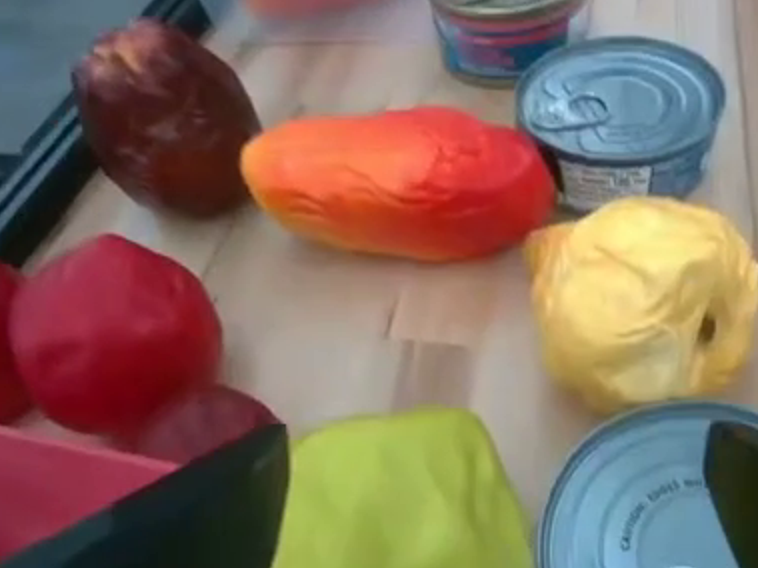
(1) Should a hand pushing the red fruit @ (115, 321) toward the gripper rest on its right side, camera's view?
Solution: no
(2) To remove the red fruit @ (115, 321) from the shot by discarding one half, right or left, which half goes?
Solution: left
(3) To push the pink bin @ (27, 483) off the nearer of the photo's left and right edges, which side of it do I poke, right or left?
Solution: right
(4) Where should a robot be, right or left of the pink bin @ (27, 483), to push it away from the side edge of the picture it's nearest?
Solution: left
